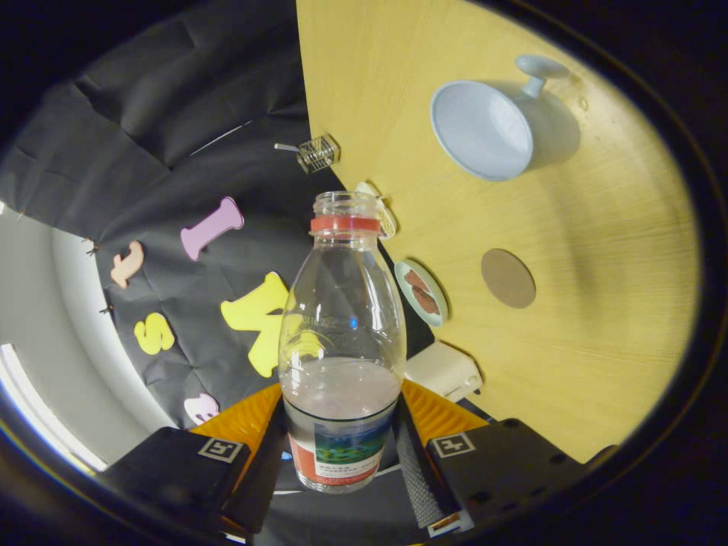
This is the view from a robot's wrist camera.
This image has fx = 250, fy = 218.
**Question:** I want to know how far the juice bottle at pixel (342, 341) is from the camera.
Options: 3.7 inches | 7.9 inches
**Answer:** 3.7 inches

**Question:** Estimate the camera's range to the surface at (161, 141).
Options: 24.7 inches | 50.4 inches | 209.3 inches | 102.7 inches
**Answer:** 24.7 inches

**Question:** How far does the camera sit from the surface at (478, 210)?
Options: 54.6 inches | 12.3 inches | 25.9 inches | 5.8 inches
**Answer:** 12.3 inches

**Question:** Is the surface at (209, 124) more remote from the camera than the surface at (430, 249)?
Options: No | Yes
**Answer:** Yes

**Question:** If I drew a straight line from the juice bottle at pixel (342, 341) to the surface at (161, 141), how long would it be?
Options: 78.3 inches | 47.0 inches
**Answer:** 47.0 inches

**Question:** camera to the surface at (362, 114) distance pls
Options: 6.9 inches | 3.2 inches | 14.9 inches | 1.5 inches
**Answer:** 14.9 inches

